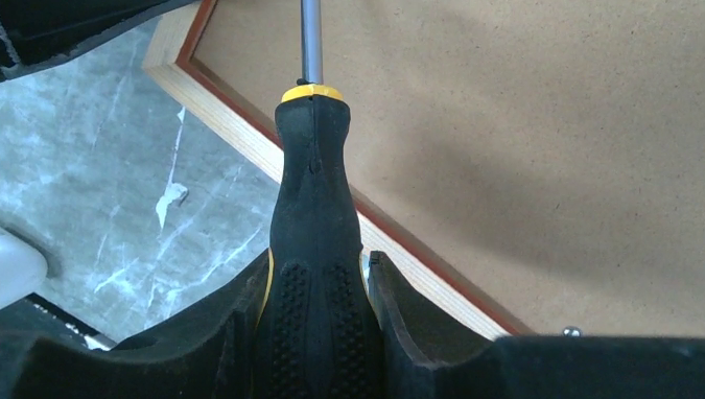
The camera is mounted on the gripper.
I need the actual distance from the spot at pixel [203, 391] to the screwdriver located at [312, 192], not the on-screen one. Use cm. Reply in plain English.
Straight-line distance, the spot at pixel [203, 391] to the screwdriver located at [312, 192]: 4.9 cm.
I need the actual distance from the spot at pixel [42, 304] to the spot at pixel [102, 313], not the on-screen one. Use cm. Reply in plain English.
Straight-line distance, the spot at pixel [42, 304] to the spot at pixel [102, 313]: 5.7 cm.
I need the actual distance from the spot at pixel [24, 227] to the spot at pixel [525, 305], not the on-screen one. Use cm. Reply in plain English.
Straight-line distance, the spot at pixel [24, 227] to the spot at pixel [525, 305]: 30.4 cm.
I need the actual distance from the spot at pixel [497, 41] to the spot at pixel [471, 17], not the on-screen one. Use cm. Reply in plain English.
Straight-line distance, the spot at pixel [497, 41] to the spot at pixel [471, 17]: 1.2 cm.
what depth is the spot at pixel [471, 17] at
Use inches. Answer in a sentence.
The spot at pixel [471, 17] lies at roughly 6.3 in from the camera.
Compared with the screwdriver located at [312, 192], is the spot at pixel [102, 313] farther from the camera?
yes
